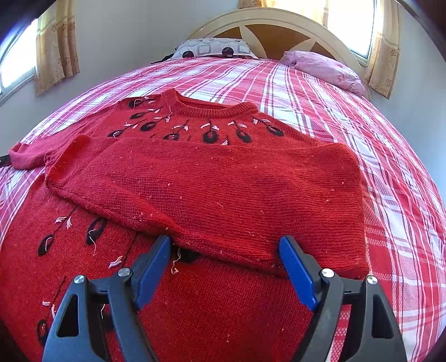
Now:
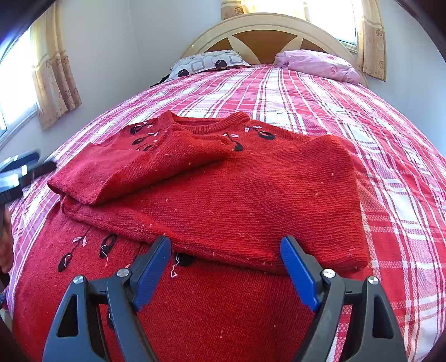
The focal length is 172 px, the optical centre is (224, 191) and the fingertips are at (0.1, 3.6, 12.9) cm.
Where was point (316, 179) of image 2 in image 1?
[327, 185]
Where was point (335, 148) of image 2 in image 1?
[347, 158]
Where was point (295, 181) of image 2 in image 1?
[307, 183]
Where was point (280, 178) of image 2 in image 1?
[293, 179]
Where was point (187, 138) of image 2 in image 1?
[192, 120]
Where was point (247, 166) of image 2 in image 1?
[257, 159]
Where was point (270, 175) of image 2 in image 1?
[282, 173]
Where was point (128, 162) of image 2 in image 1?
[126, 139]
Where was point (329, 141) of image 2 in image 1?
[342, 149]
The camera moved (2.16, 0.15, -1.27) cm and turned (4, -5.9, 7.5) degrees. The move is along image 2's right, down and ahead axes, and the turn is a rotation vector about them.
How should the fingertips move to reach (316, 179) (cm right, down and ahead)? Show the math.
Same point in image 1: (327, 185)
Lens distortion: too large to triangulate
Estimated depth ≈ 13.7 cm
Right of the camera ≈ 8.2 cm
Down from the camera ≈ -1.1 cm
Offset = (right, down, depth) − fingertips = (8.2, -1.1, 13.7) − (0.1, 3.6, 12.9) = (8.1, -4.7, 0.8) cm
Is that point where the fingertips would close? no
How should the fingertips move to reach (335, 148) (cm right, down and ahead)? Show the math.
Same point in image 1: (347, 158)
Lens distortion: too large to triangulate
Estimated depth ≈ 14.2 cm
Right of the camera ≈ 11.0 cm
Down from the camera ≈ -4.4 cm
Offset = (right, down, depth) − fingertips = (11.0, -4.4, 14.2) − (0.1, 3.6, 12.9) = (10.9, -8.0, 1.3) cm
Is that point where the fingertips would close? no
